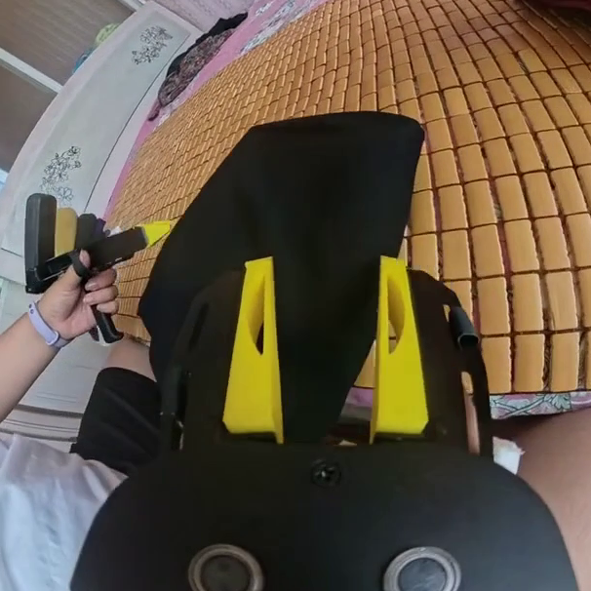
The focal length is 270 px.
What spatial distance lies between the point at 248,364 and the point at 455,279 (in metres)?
0.155

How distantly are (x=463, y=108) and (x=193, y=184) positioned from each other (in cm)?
47.4

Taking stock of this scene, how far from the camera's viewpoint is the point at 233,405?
0.068m

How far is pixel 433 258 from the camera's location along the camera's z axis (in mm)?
179

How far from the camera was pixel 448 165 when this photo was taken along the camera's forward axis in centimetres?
18.3

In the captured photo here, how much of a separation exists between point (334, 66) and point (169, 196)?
44.1 centimetres

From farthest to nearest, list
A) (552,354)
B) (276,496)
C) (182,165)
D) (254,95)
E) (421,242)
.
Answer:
(182,165)
(254,95)
(421,242)
(552,354)
(276,496)

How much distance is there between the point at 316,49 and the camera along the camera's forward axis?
0.367 meters

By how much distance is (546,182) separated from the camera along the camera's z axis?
12.9 cm

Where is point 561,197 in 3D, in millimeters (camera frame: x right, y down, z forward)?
(181, -62, 122)

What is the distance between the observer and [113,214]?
96.7 centimetres

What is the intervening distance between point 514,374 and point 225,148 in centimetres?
52.3

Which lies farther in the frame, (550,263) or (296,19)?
(296,19)

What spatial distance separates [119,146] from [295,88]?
1231 millimetres

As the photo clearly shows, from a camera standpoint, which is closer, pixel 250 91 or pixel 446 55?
pixel 446 55

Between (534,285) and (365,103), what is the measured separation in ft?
0.847

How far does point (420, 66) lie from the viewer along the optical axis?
0.214 m

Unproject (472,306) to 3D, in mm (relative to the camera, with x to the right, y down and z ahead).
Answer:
(116, 10, 156)

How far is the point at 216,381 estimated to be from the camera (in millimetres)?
73

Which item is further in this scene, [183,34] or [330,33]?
[183,34]

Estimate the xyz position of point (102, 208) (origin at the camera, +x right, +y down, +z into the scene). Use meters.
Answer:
(-0.924, -0.376, 1.082)

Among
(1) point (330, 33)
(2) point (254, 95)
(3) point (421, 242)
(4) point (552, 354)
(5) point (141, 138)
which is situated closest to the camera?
(4) point (552, 354)

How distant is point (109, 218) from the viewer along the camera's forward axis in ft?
3.292
